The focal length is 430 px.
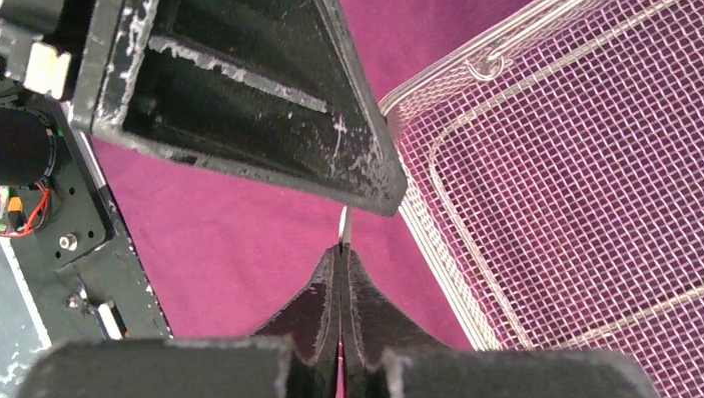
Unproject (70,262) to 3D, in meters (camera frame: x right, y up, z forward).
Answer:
(-0.242, -0.055, 0.363)

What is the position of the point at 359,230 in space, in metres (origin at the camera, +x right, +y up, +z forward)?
(0.005, -0.022, 0.301)

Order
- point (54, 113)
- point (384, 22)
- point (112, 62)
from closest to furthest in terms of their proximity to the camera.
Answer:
point (112, 62) < point (384, 22) < point (54, 113)

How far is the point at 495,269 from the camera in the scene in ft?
0.920

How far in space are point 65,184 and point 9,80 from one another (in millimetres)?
106

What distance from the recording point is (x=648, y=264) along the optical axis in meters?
0.257

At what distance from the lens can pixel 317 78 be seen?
0.367ft

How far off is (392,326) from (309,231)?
232 millimetres

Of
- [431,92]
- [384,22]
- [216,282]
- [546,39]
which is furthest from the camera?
[216,282]

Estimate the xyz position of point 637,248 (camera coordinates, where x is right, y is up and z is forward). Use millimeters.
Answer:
(168, -29, 255)

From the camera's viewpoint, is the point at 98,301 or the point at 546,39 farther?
the point at 98,301

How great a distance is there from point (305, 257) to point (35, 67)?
0.783ft

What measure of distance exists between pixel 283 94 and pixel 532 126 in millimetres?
206

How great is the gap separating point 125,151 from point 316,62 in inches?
11.61

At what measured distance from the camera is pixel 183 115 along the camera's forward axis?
4.24 inches

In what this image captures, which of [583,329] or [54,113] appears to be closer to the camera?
[583,329]

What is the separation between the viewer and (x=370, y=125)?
11.9 cm

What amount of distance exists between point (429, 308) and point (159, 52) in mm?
243

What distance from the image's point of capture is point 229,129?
112 mm

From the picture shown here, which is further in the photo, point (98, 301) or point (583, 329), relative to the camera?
point (98, 301)

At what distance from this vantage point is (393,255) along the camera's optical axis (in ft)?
0.967

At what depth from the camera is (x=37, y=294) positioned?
375mm

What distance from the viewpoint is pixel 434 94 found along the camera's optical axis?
0.244 metres
